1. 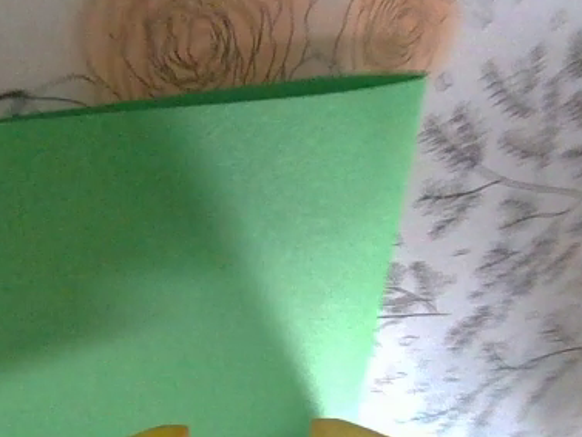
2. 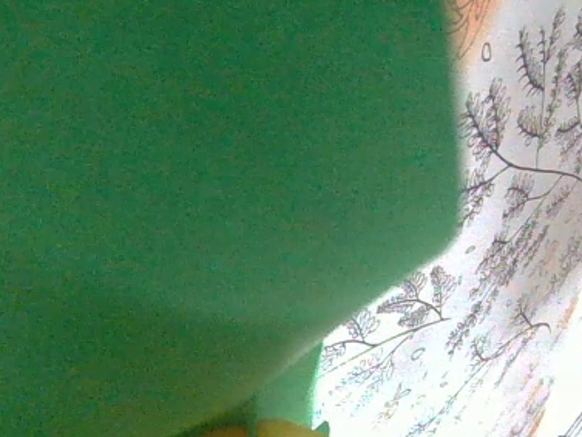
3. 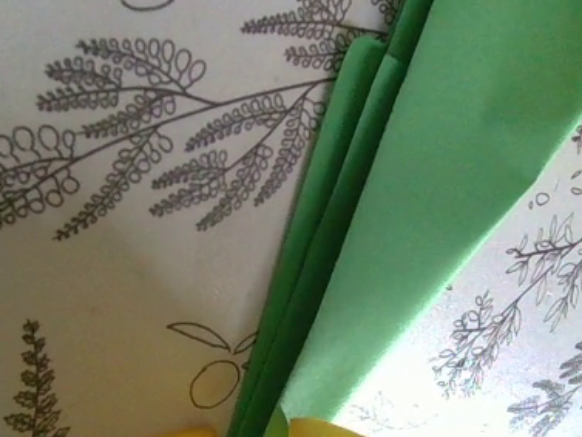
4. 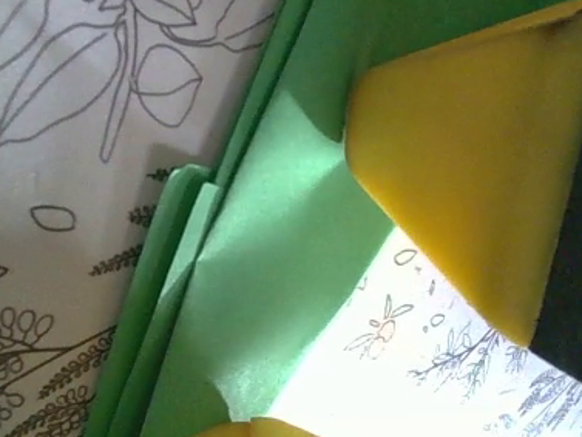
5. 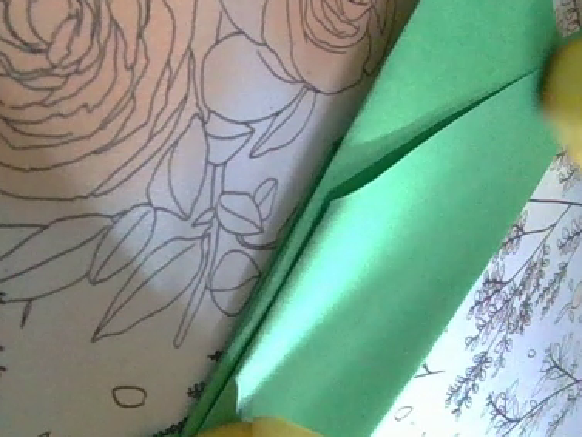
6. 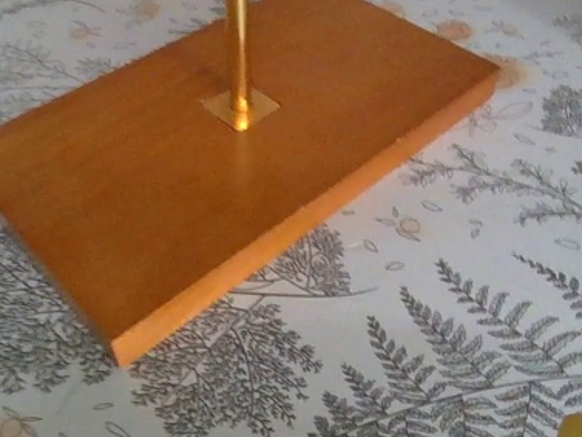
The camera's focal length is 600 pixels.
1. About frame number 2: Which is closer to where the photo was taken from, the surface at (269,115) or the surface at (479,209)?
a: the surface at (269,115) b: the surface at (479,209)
a
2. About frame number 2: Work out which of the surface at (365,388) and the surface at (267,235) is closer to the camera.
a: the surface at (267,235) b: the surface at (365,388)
a
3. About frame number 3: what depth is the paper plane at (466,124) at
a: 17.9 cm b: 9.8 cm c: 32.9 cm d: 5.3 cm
b
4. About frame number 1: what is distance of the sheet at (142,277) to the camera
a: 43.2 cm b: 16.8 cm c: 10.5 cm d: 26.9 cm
c
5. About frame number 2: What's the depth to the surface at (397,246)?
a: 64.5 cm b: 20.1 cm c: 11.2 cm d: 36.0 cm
c
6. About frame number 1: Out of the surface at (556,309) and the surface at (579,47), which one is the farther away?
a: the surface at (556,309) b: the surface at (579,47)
a
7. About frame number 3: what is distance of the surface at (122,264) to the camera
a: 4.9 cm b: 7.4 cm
b
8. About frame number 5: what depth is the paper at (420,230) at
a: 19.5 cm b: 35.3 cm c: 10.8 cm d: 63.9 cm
c
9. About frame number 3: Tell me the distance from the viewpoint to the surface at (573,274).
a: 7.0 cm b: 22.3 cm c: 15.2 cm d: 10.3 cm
c
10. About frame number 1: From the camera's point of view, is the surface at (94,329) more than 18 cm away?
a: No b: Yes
a
